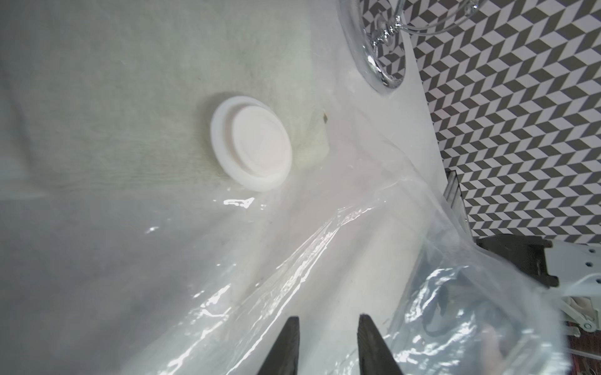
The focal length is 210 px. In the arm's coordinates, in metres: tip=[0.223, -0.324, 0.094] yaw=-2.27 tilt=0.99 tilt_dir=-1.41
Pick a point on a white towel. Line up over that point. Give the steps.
White towel: at (122, 73)
Spot straight below the gripper: (240, 291)
Gap right in the image ≈ -0.077 m
Gap up in the image ≈ 0.100 m
Image right, in the arm's axes = (cos(yaw), sin(yaw)) = (cos(-2.27), sin(-2.27)) = (-0.644, -0.765)
Image up, in the arm's axes = (-sin(yaw), cos(yaw)) = (0.765, -0.644)
Move = gap right × image right + gap up × image up = -0.077 × (-0.644, -0.765) + 0.100 × (0.765, -0.644) = (0.126, -0.005) m
Target = tip + move = (0.223, -0.324) + (0.126, -0.005) = (0.349, -0.329) m
Distance to move = √(0.126² + (-0.005)²) = 0.126 m
Lined up to begin with (within 0.02 m)? 0.126 ≥ 0.02, so no
